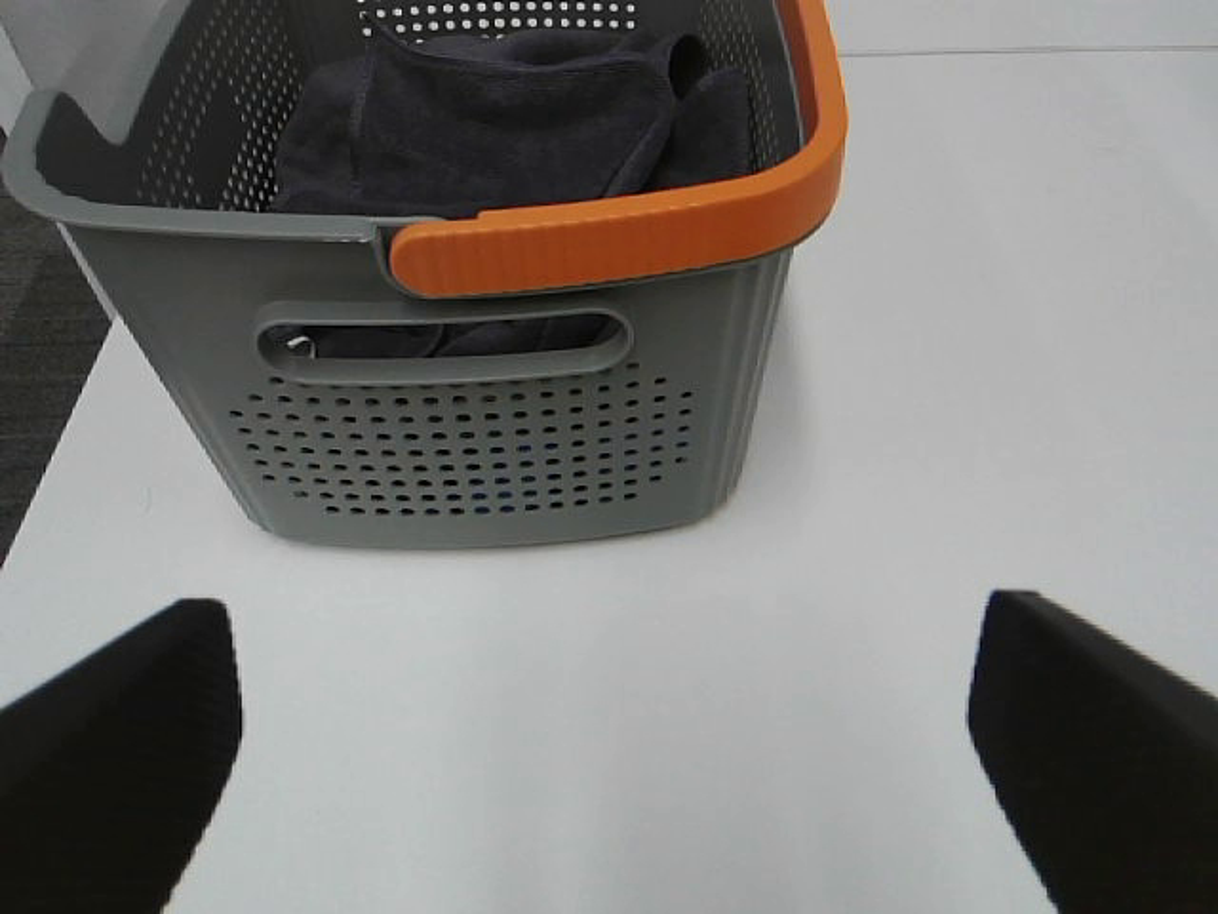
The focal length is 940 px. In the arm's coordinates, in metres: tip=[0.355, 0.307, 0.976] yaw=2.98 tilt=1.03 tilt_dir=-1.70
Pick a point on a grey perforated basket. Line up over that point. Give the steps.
Grey perforated basket: pixel (478, 440)
Where the gripper would land: below the picture
Offset right in the picture ~ -0.050 m
Offset up in the picture ~ 0.157 m
Picture right, in the arm's axes = (cos(yaw), sin(yaw)) = (cos(2.98), sin(2.98)) = (-0.987, 0.161)
Picture up, in the arm's axes = (-sin(yaw), cos(yaw)) = (-0.161, -0.987)
Move = offset right * picture right + offset up * picture up = -0.050 * (-0.987, 0.161) + 0.157 * (-0.161, -0.987) = (0.024, -0.163) m
Goal = tip + move = (0.355, 0.307) + (0.024, -0.163) = (0.379, 0.144) m
Length of the move = sqrt(0.024**2 + (-0.163)**2) = 0.165 m
Lined up to begin with (within 0.02 m)? 0.165 >= 0.02, so no
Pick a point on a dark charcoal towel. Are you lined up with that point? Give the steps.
Dark charcoal towel: pixel (495, 115)
Where the gripper would land: below the picture
Offset right in the picture ~ -0.055 m
Offset up in the picture ~ 0.331 m
Picture right, in the arm's axes = (cos(yaw), sin(yaw)) = (cos(2.98), sin(2.98)) = (-0.987, 0.161)
Picture up, in the arm's axes = (-sin(yaw), cos(yaw)) = (-0.161, -0.987)
Move = offset right * picture right + offset up * picture up = -0.055 * (-0.987, 0.161) + 0.331 * (-0.161, -0.987) = (0.001, -0.336) m
Goal = tip + move = (0.355, 0.307) + (0.001, -0.336) = (0.356, -0.029) m
Length of the move = sqrt(0.001**2 + (-0.336)**2) = 0.336 m
Lined up (within 0.02 m)? 0.336 >= 0.02, so no
